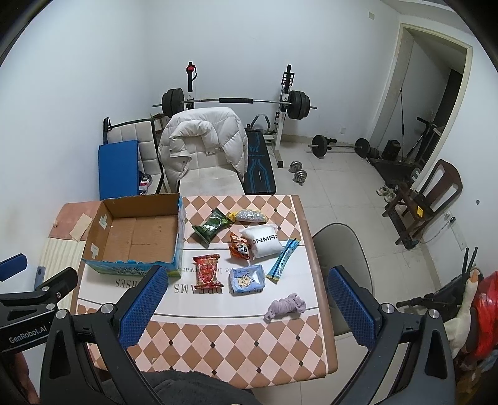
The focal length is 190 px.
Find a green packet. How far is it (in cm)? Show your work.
Location: (217, 221)
Edges: (199, 236), (223, 214)
Apparent size = √((223 − 199)² + (236 − 214)²) = 33 px
Real size ≈ 11.3 cm
Distance from the camera = focal length × real size / apparent size = 190 × 11.3 / 33 = 65.1 cm
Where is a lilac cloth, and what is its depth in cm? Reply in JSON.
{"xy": [291, 304], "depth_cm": 46.8}
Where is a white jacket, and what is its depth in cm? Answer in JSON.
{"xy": [218, 125], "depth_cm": 115.3}
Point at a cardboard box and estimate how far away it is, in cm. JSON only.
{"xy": [133, 234], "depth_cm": 62.2}
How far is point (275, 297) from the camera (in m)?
0.533
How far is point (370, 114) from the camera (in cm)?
203.2
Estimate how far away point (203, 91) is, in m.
1.822
